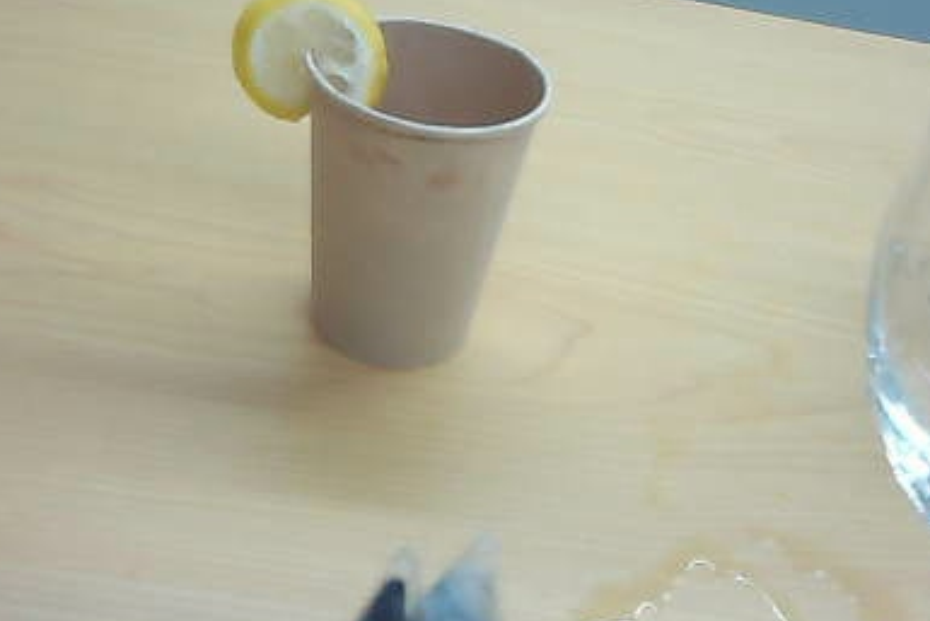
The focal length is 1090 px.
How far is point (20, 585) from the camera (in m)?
0.257
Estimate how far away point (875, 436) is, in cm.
36.6
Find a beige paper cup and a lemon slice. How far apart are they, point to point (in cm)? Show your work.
Beige paper cup: pixel (419, 192), depth ~ 30.6 cm
Lemon slice: pixel (312, 49), depth ~ 31.9 cm
Gap in the image plane ~ 5.2 cm
Depth gap = 31.9 - 30.6 = 1.3 cm
Straight-line distance = sqrt(gap in the image plane**2 + depth gap**2) = sqrt(5.2**2 + 1.3**2) = 5.4 cm
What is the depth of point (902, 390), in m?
0.171
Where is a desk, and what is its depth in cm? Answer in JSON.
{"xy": [20, 327], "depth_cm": 33.2}
